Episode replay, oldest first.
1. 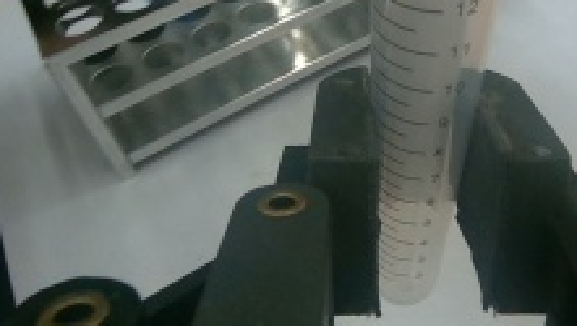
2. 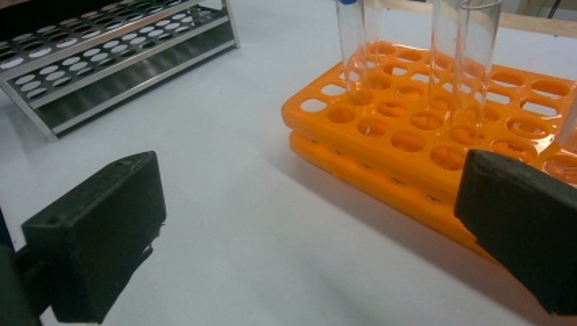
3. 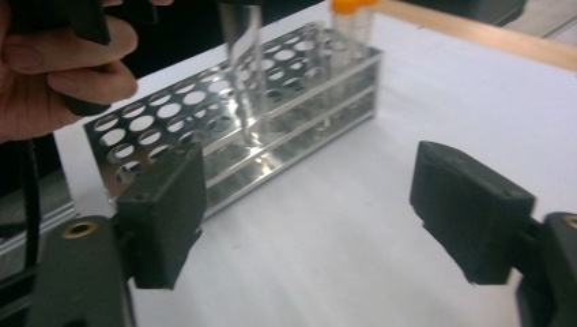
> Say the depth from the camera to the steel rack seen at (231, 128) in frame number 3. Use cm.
21.5 centimetres
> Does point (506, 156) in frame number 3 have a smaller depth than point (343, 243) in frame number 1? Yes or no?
No
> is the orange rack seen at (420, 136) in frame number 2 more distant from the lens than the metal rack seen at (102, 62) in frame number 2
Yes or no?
No
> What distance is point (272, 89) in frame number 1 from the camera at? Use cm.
28.0 centimetres
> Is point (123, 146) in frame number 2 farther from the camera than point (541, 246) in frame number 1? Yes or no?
Yes
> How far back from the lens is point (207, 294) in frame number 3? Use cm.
20.9 centimetres
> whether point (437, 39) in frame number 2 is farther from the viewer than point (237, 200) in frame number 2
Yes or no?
No
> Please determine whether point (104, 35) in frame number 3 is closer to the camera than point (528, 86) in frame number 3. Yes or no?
Yes
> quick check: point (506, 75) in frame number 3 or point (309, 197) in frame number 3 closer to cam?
Point (309, 197) in frame number 3
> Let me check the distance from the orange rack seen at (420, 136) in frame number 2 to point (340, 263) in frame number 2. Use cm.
8.5 centimetres
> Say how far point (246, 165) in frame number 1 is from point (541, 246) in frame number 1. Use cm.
19.8 centimetres
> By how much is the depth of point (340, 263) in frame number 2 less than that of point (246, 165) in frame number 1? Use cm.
9.7 centimetres
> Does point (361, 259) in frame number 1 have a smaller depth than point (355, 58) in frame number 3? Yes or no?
Yes
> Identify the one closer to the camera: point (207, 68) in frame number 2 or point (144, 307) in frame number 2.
Point (144, 307) in frame number 2
